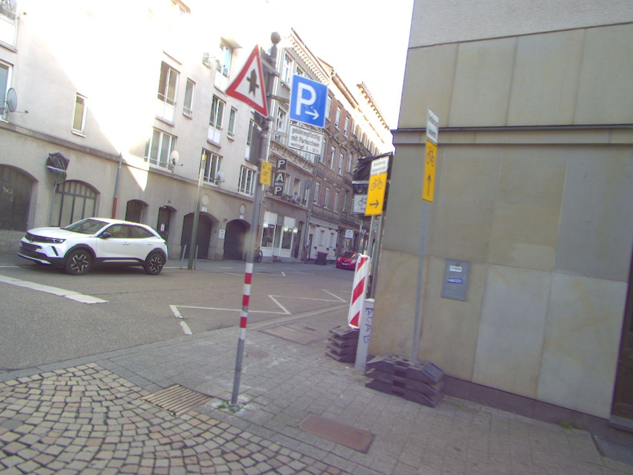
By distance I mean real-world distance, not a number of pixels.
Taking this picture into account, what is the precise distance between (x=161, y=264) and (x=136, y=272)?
0.84 meters

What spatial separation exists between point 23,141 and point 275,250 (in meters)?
17.6

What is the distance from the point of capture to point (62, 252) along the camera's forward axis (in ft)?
31.4

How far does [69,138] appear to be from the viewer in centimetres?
1255

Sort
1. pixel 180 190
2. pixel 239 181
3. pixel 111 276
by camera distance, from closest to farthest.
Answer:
pixel 111 276, pixel 180 190, pixel 239 181

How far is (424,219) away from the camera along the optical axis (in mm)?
4760

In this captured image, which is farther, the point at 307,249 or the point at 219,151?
the point at 307,249

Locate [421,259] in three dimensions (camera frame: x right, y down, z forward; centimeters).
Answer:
(125, 26, 472)

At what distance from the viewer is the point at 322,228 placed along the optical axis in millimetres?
33914

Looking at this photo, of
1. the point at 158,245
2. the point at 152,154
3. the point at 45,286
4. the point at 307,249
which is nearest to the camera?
the point at 45,286

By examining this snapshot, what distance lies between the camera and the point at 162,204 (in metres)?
16.6

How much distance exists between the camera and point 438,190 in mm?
4695

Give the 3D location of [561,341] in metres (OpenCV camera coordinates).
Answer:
(2.49, 1.02, 4.09)

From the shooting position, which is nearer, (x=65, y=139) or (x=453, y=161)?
(x=453, y=161)

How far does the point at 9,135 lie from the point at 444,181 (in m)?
12.3

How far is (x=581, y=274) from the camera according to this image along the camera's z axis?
4.06 metres

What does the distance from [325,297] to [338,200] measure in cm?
2482

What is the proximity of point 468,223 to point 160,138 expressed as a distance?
1484 cm

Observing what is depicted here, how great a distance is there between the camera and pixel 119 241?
1102 cm

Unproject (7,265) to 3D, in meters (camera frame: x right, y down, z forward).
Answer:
(-8.01, 0.68, 9.69)

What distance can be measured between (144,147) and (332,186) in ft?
70.3

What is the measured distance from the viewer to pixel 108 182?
553 inches

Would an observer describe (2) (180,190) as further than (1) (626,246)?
Yes
